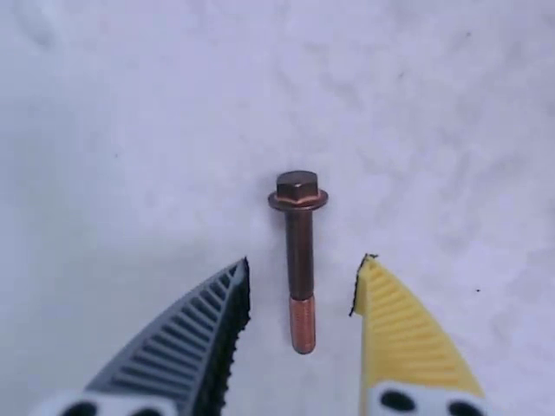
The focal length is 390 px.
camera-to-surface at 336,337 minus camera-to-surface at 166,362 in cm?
7.9

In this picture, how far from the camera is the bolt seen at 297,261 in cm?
14.1

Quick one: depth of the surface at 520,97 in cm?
13.0

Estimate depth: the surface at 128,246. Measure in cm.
16.6

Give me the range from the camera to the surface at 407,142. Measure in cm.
13.9

